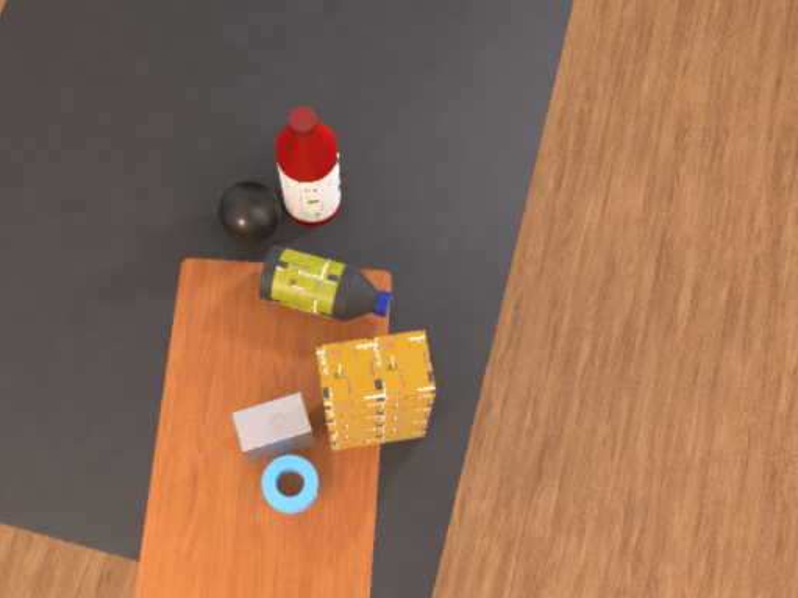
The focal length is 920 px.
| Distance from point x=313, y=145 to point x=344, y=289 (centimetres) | 16.0 cm |
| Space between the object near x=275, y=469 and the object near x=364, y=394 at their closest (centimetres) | 2.9 cm |
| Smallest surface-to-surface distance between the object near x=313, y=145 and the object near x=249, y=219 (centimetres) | 0.8 cm |
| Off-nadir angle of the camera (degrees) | 22 deg |
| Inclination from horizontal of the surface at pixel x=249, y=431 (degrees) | 0 deg |
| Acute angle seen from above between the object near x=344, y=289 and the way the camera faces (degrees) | 79 deg |
